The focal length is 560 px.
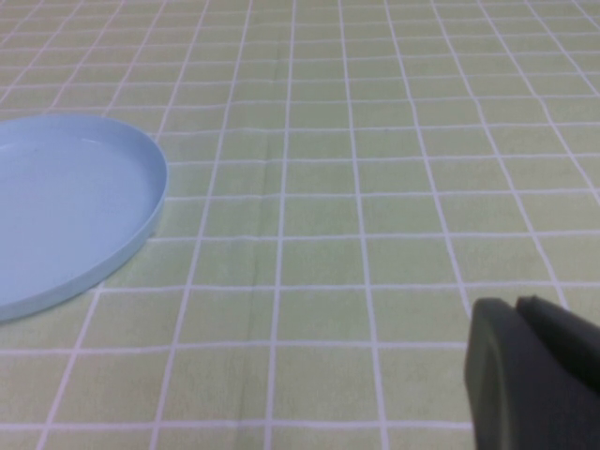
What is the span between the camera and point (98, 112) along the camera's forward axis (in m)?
0.414

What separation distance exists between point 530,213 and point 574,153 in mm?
75

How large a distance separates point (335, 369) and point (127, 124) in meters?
0.216

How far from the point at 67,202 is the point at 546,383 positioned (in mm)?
313

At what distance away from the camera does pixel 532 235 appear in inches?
12.50

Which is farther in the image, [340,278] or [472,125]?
[472,125]

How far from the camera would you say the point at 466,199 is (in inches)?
13.39

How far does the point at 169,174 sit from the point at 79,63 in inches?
7.01

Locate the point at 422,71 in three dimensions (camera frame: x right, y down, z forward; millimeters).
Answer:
(105, -128, 454)

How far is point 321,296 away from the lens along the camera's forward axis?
28.5 cm

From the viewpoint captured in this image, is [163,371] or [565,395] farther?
[163,371]

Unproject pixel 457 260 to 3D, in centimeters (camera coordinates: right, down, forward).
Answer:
(8.9, 1.5, 30.4)

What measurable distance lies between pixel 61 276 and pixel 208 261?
7.6 centimetres

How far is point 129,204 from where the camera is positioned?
0.338 meters

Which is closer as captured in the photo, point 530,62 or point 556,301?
point 556,301

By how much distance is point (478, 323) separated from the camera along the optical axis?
11.3 cm

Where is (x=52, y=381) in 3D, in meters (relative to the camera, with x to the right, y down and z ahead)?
(-0.106, 0.066, 0.252)

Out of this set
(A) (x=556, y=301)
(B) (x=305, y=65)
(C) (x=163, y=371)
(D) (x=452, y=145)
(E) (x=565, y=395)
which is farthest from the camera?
(B) (x=305, y=65)

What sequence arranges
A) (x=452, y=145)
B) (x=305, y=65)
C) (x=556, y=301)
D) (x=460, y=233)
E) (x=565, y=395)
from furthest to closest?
(x=305, y=65), (x=452, y=145), (x=460, y=233), (x=556, y=301), (x=565, y=395)

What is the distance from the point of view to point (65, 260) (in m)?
0.306

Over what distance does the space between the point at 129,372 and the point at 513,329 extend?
0.646 feet

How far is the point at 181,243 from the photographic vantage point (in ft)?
1.031

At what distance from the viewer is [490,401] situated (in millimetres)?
103
